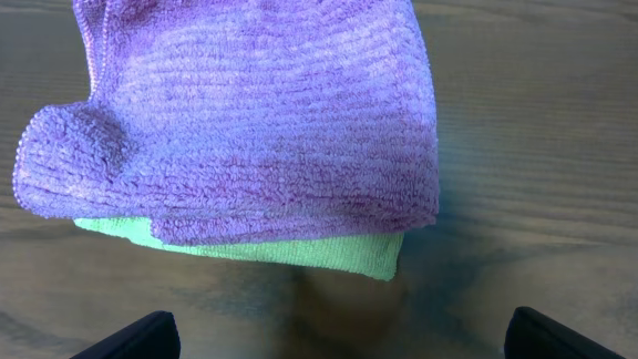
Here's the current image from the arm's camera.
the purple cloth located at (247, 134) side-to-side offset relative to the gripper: Left: 35 mm
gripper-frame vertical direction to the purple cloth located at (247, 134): Up
